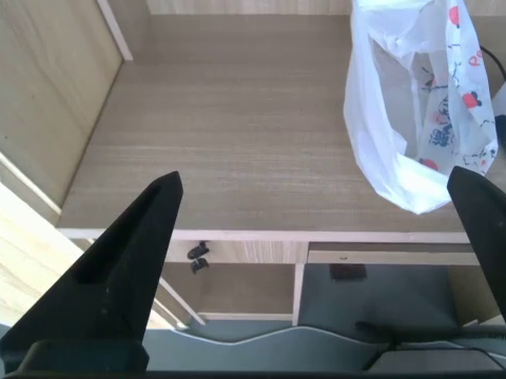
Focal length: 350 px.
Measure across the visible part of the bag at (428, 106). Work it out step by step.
Physical span ≈ 18.8 cm
Opposite edges: (344, 106), (490, 106)
Span in the image = 490 - 344 = 146 px
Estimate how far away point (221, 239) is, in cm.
43.1
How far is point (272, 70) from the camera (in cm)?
58.2
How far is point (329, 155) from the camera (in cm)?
48.3
